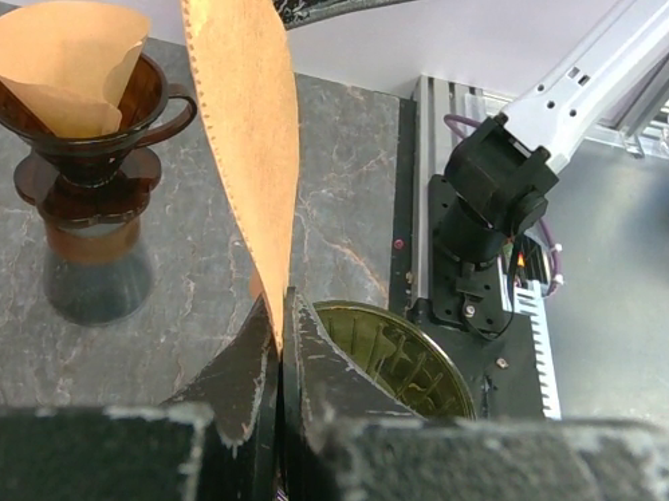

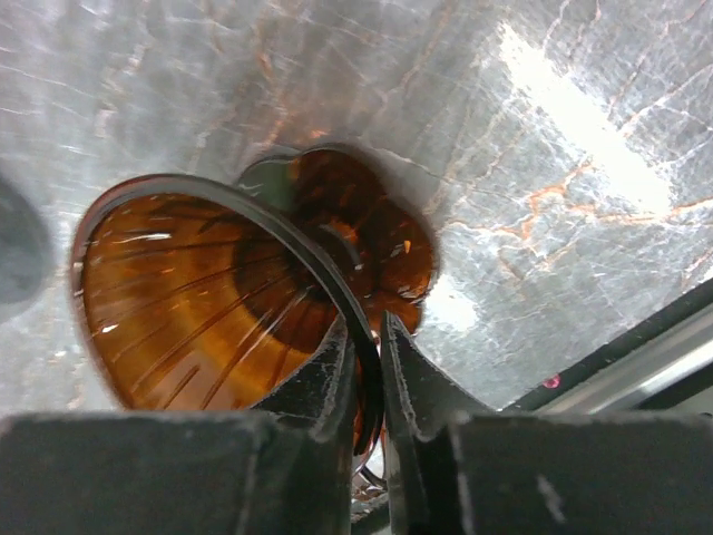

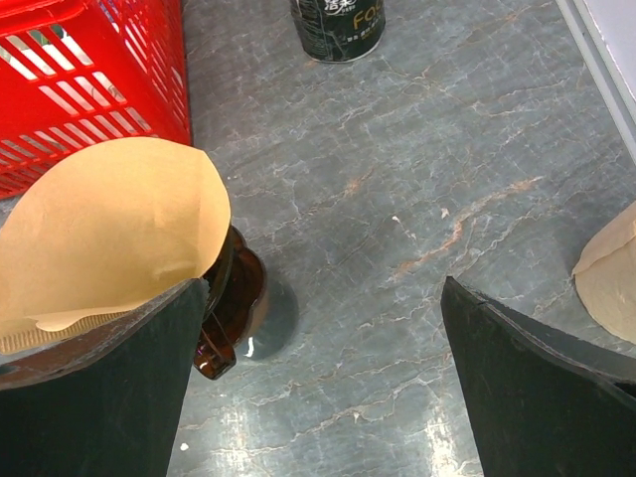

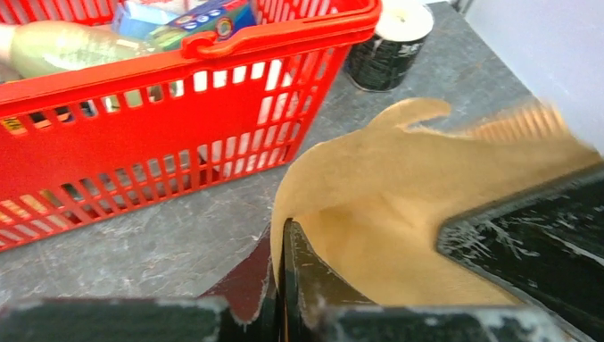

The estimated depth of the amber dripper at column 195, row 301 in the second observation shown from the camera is 180 millimeters.
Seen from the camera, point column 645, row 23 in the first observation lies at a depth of 448 millimeters.
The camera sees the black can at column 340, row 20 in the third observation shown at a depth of 431 millimeters.
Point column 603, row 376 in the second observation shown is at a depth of 226 millimeters.
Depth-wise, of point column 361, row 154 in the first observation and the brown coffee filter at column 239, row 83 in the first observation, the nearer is the brown coffee filter at column 239, row 83 in the first observation.
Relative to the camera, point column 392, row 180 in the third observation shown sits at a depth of 436 millimeters.
